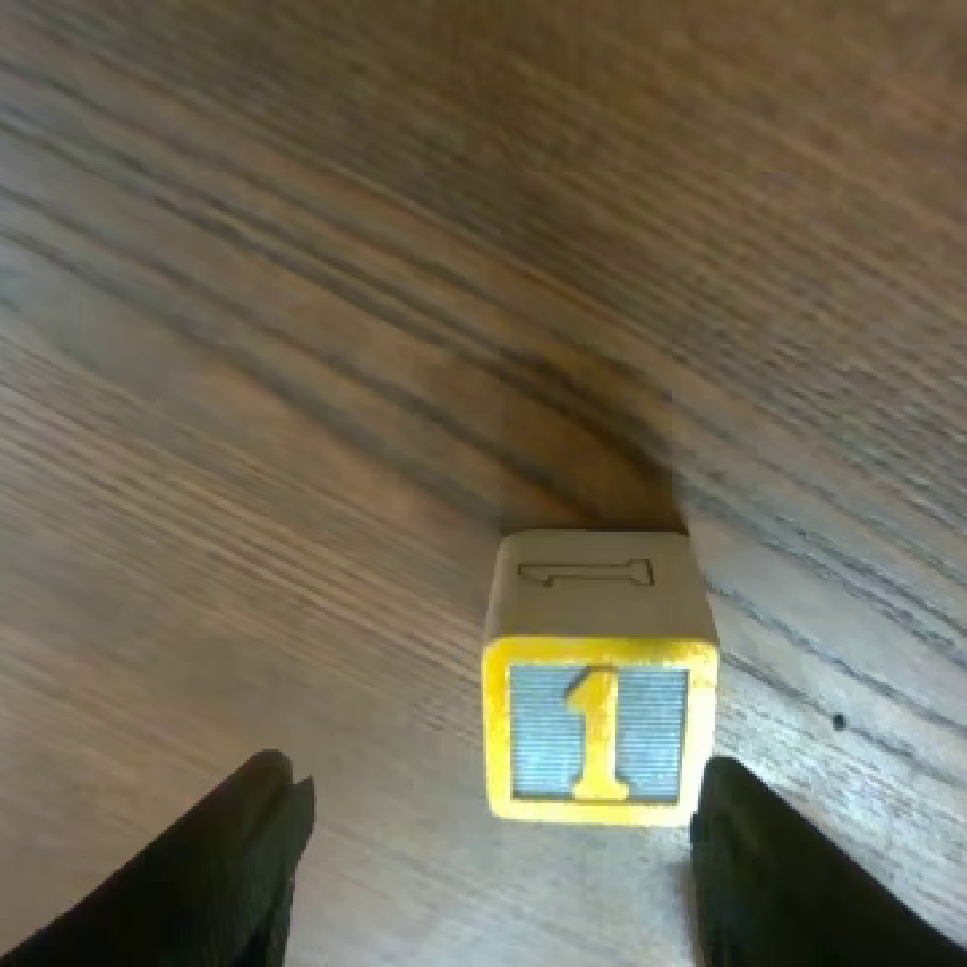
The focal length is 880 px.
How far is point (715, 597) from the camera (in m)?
0.143
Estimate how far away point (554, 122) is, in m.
0.119
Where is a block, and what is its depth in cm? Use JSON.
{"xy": [603, 656], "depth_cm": 11.3}
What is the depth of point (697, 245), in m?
0.124
